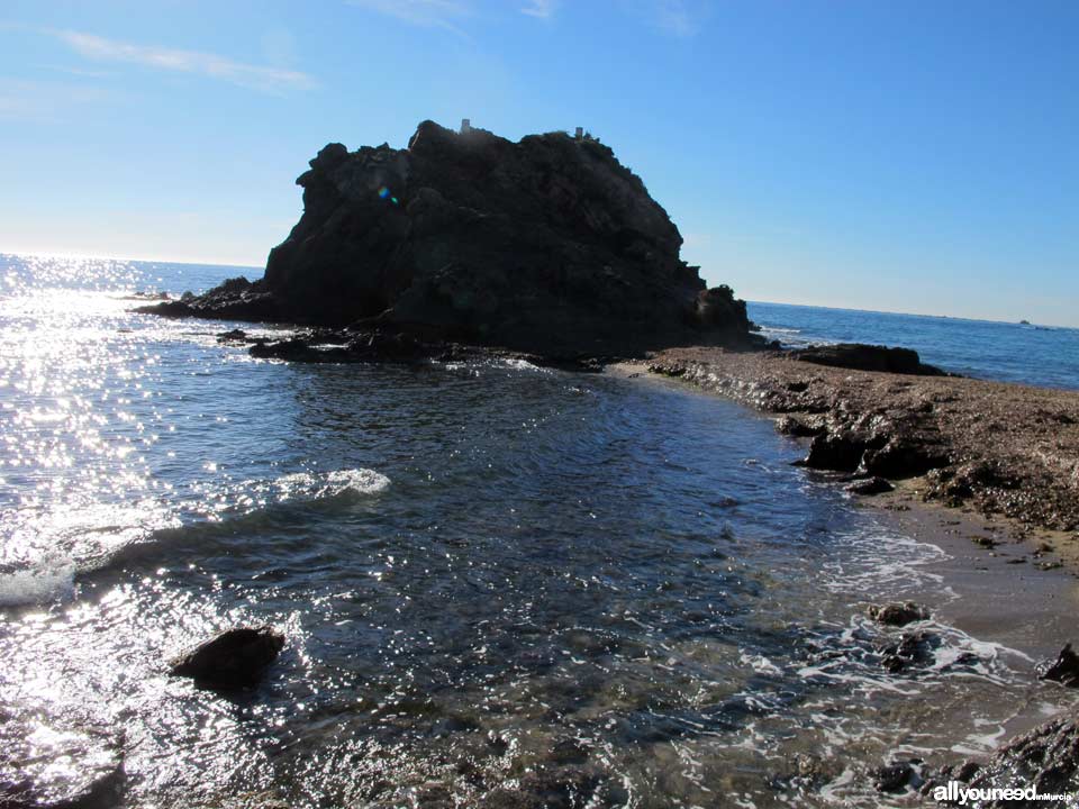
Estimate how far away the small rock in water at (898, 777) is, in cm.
606.6
